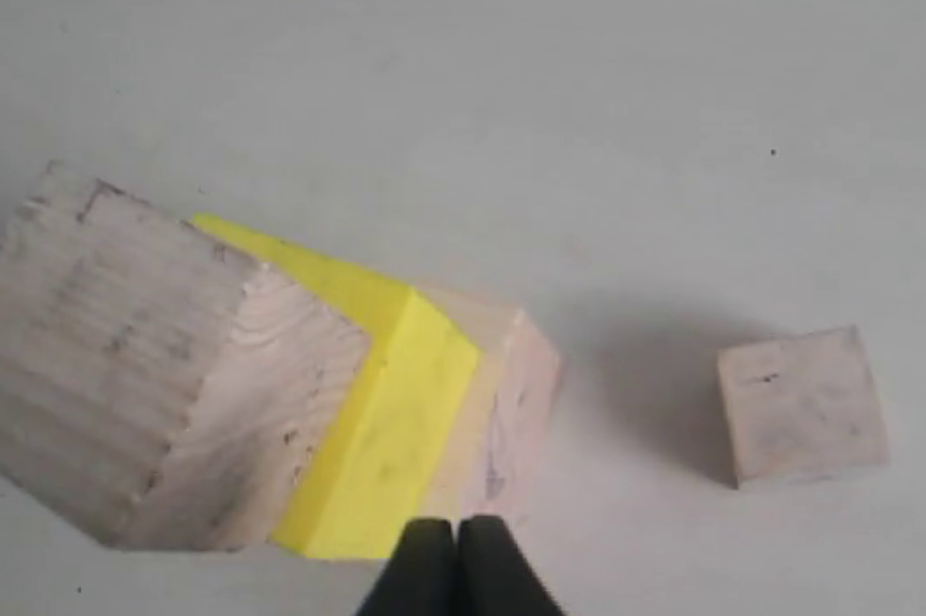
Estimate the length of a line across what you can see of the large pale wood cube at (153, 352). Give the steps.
Physical size ≈ 4.8 cm
Opposite edges: (61, 514), (218, 241)
Size in the image = sqrt((218 - 61)^2 + (514 - 241)^2) = 315 px
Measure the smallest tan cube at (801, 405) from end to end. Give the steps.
Physical size ≈ 4.0 cm
Opposite edges: (789, 339), (815, 477)
Size in the image = sqrt((815 - 789)^2 + (477 - 339)^2) = 140 px
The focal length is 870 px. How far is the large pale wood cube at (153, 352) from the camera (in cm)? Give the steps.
Distance = focal length * physical size / size in the image = 870 * 4.8 / 315 = 13.3 cm
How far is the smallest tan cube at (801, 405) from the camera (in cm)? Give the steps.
Distance = focal length * physical size / size in the image = 870 * 4.0 / 140 = 24.9 cm
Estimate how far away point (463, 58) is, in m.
0.354
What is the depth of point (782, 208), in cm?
30.1
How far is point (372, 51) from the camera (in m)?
0.369
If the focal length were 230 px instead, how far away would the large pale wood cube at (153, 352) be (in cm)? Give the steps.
Distance = focal length * physical size / size in the image = 230 * 4.8 / 315 = 3.5 cm
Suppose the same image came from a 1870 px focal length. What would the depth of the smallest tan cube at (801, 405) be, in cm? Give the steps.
Distance = focal length * physical size / size in the image = 1870 * 4.0 / 140 = 53.4 cm
